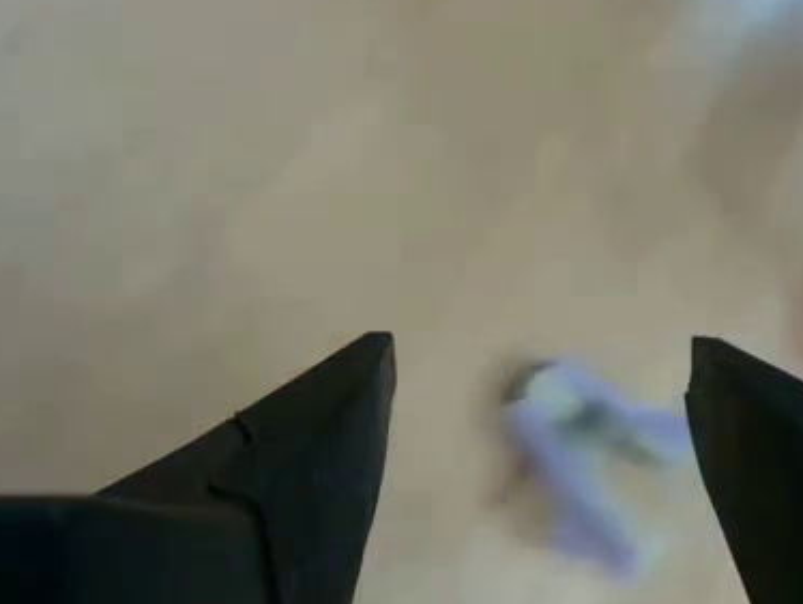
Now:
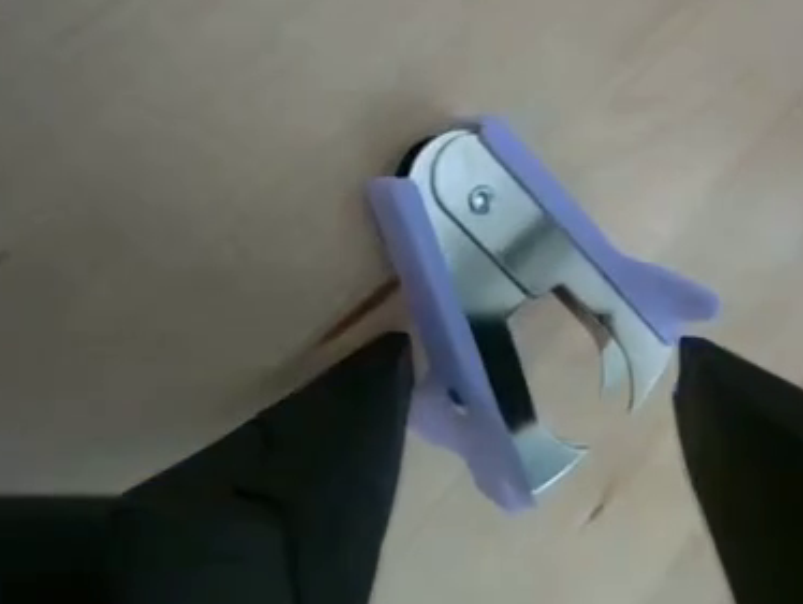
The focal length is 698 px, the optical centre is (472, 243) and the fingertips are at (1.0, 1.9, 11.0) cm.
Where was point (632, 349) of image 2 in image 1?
[673, 460]
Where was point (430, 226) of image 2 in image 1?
[546, 422]
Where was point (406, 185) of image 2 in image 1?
[525, 407]
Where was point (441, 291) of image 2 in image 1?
[557, 460]
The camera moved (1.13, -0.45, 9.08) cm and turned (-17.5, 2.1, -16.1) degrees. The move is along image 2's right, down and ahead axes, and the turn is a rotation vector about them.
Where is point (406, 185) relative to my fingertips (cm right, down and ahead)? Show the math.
Same point in image 1: (525, 407)
Lens distortion: small
Without the rotation = (525, 407) rotated by (17.5, -2.1, 16.1) degrees = (482, 198)
Shift in x = 482 - 406 = 76 px
Pixels from centre = 482 - 472 = 10 px
Depth = (focal length · move right - pixels from centre · move ahead) / shift = (698 · 1.13 - 10 · 9.08) / 76 = (788.74 - 90.8) / 76 = 697.94 / 76 = 9.2 cm
Right of the camera = (x - centre x) · depth / focal length = (406 - 472) · 9.2 / 698 = -0.9 cm
Down from the camera = (y - centre y) · depth / focal length = (185 - 243) · 9.2 / 698 = -0.8 cm
Offset = (right, down, depth) - fingertips = (-0.9, -0.8, 9.2) - (1.0, 1.9, 11.0) = (-1.9, -2.7, -1.8) cm
Between the fingers? no
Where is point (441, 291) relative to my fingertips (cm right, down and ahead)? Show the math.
Same point in image 1: (557, 460)
Lens distortion: small
Without the rotation = (557, 460) rotated by (17.5, -2.1, 16.1) degrees = (497, 253)
Shift in x = 497 - 441 = 56 px
Pixels from centre = 497 - 472 = 25 px
Depth = (focal length · move right - pixels from centre · move ahead) / shift = (698 · 1.13 - 25 · 9.08) / 56 = (788.74 - 227) / 56 = 561.74 / 56 = 10.0 cm
Right of the camera = (x - centre x) · depth / focal length = (441 - 472) · 10.0 / 698 = -0.4 cm
Down from the camera = (y - centre y) · depth / focal length = (291 - 243) · 10.0 / 698 = 0.7 cm
Offset = (right, down, depth) - fingertips = (-0.4, 0.7, 10.0) - (1.0, 1.9, 11.0) = (-1.4, -1.2, -1.0) cm
Between the fingers? maybe
